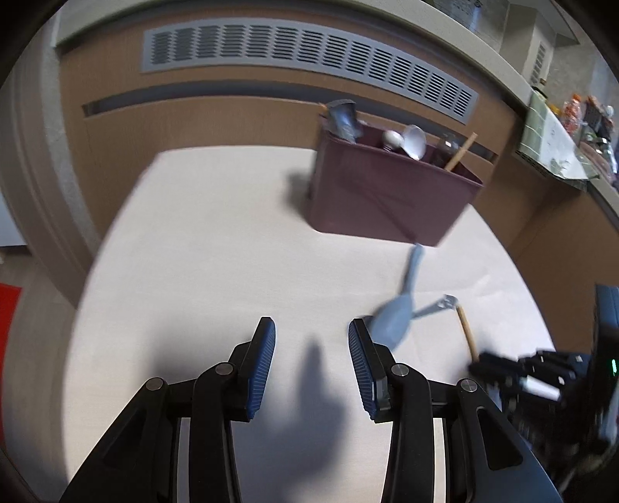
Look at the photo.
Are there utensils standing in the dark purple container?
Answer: Yes, there are.
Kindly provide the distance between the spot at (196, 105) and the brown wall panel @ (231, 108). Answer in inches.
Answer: approx. 2 in
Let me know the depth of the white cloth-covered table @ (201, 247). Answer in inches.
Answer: approx. 8 in
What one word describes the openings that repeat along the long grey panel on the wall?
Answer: Slats
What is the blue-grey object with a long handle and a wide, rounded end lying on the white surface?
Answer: It looks like a spoon or a similar kitchen utensil.
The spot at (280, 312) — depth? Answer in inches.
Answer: approx. 7 in
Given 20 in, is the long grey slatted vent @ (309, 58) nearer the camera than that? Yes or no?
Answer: yes
